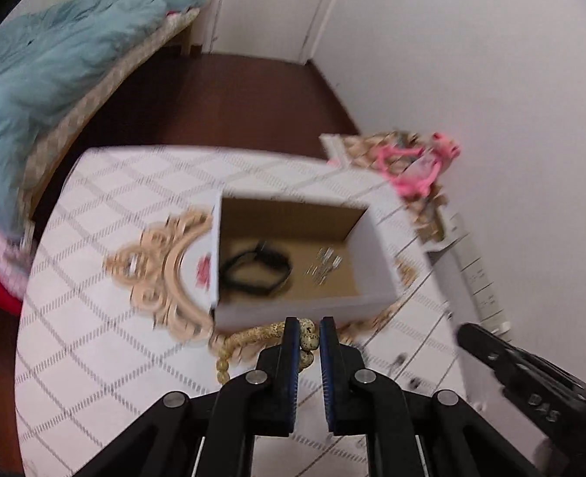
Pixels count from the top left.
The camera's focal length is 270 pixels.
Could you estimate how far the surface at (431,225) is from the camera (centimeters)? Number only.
82.2
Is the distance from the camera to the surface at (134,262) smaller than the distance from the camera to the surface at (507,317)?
yep
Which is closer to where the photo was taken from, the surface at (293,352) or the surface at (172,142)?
surface at (293,352)
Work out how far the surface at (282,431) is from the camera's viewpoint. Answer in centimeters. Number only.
5.7
